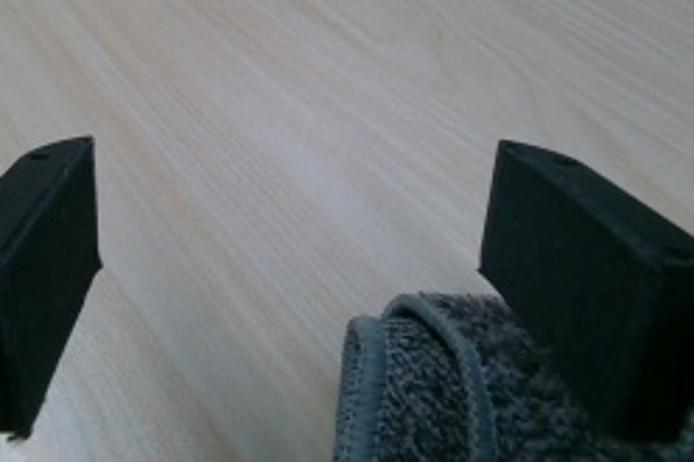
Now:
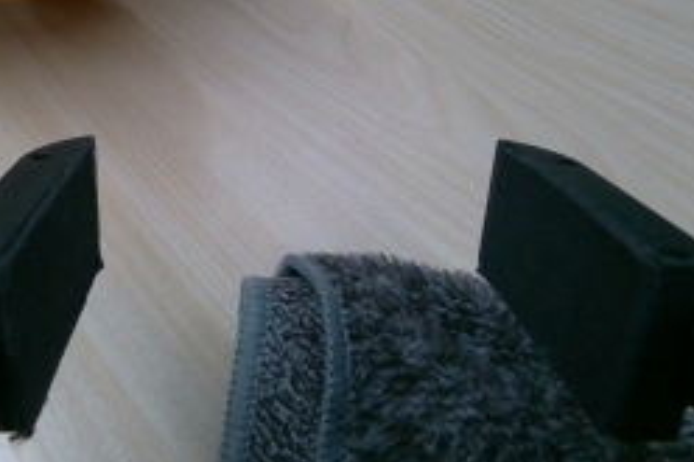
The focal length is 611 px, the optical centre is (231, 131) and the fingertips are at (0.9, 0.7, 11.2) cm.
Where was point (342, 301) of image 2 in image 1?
[480, 356]
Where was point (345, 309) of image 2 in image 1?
[484, 366]
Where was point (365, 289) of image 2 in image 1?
[499, 342]
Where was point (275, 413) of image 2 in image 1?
out of view
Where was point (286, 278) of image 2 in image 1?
[402, 320]
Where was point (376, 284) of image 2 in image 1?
[506, 333]
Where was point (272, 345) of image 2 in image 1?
[394, 398]
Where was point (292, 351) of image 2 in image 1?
[415, 405]
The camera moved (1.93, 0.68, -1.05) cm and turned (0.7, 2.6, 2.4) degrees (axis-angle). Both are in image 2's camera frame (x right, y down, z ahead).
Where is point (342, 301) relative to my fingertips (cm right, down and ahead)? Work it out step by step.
Match in image 1: (480, 356)
Lens distortion: small
With the camera's turn undone = (480, 356) rotated by (-0.7, -2.6, -2.4) degrees = (458, 351)
Parallax in x = 458 - 342 = 116 px
Pixels from centre = 458 - 231 = 227 px
Depth = (focal length * move right - pixels from centre * move ahead) / parallax = (611 * 1.93 - 227 * (-1.05)) / 116 = (1179.23 - (-238.35)) / 116 = 1417.58 / 116 = 12.2 cm
Right of the camera = (x - centre x) * depth / focal length = (342 - 231) * 12.2 / 611 = 2.2 cm
Down from the camera = (y - centre y) * depth / focal length = (301 - 131) * 12.2 / 611 = 3.4 cm
Offset = (right, down, depth) - fingertips = (2.2, 3.4, 12.2) - (0.9, 0.7, 11.2) = (1.3, 2.7, 1.0) cm
Between the fingers? no
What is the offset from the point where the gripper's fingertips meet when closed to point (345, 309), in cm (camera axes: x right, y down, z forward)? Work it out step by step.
Match in image 1: (484, 366)
Lens distortion: small
With the camera's turn undone = (484, 366) rotated by (-0.7, -2.6, -2.4) degrees = (463, 360)
Parallax in x = 463 - 345 = 118 px
Pixels from centre = 463 - 231 = 232 px
Depth = (focal length * move right - pixels from centre * move ahead) / parallax = (611 * 1.93 - 232 * (-1.05)) / 118 = (1179.23 - (-243.6)) / 118 = 1422.83 / 118 = 12.1 cm
Right of the camera = (x - centre x) * depth / focal length = (345 - 231) * 12.1 / 611 = 2.3 cm
Down from the camera = (y - centre y) * depth / focal length = (309 - 131) * 12.1 / 611 = 3.5 cm
Offset = (right, down, depth) - fingertips = (2.3, 3.5, 12.1) - (0.9, 0.7, 11.2) = (1.4, 2.8, 0.9) cm
Between the fingers? no
